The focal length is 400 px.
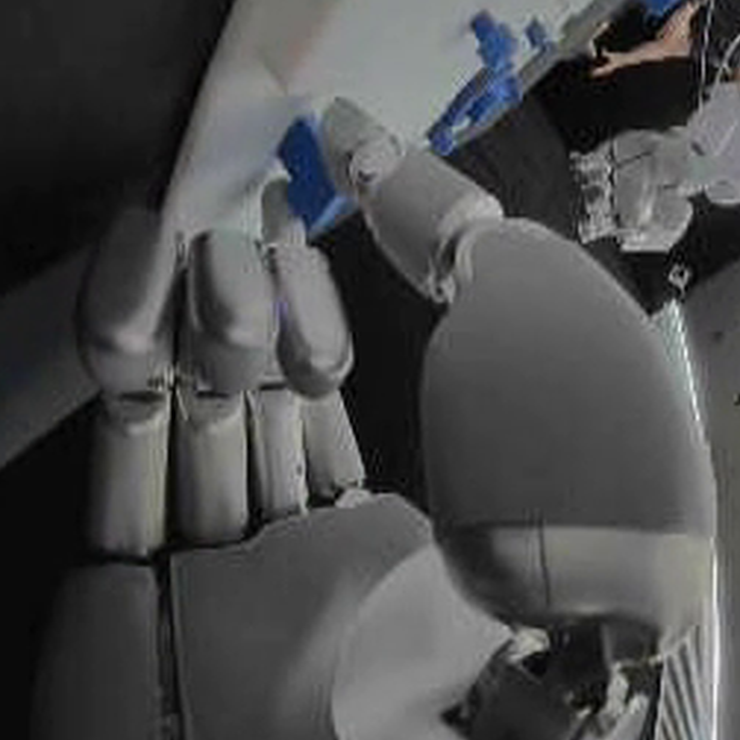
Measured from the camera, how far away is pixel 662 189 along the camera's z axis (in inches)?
13.33

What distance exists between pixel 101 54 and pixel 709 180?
1.623ft

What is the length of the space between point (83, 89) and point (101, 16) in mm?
14

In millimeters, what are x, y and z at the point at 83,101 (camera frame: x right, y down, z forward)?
(-55, -38, 55)

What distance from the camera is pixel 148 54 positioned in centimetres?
5.8

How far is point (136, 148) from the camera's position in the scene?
0.261 ft

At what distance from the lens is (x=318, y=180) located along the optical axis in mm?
116

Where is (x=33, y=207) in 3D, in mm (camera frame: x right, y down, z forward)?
(-75, -25, 66)

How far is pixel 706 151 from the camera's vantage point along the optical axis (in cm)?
30.3

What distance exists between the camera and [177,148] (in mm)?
93

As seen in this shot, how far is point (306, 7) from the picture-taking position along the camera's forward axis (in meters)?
0.059

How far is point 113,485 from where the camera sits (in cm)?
7.8

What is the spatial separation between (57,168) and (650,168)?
0.484 metres

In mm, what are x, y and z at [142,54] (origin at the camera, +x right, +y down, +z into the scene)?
(-44, -46, 57)

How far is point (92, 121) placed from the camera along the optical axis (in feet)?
0.201
